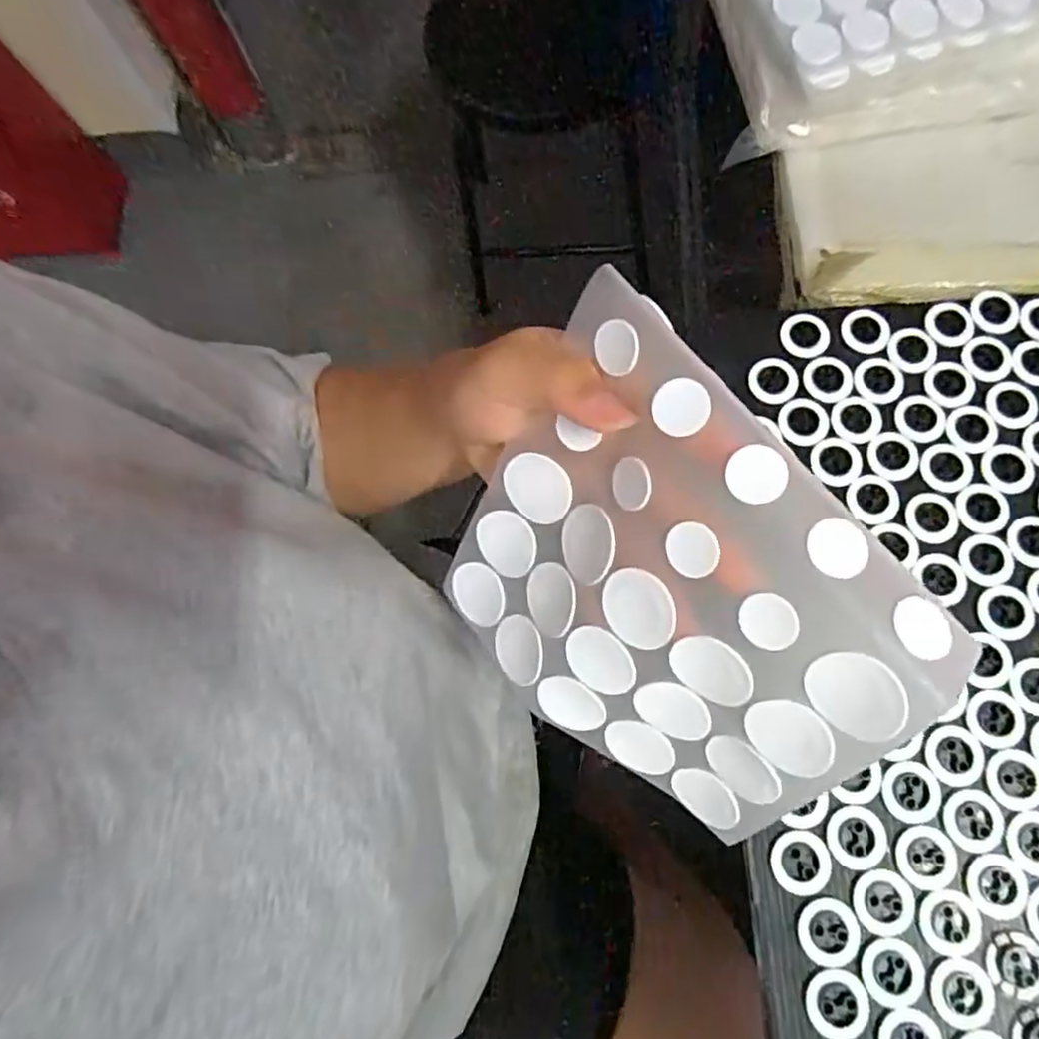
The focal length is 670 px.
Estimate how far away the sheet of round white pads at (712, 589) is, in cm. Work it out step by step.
Endpoints: (569, 319), (949, 713)
Actual span: about 19.2 cm
Span in pixels = sqrt((949 - 569)^2 + (713 - 319)^2) = 547 px
Distance = focal length * actual span / span in pixels = 670 * 19.2 / 547 = 23.5 cm
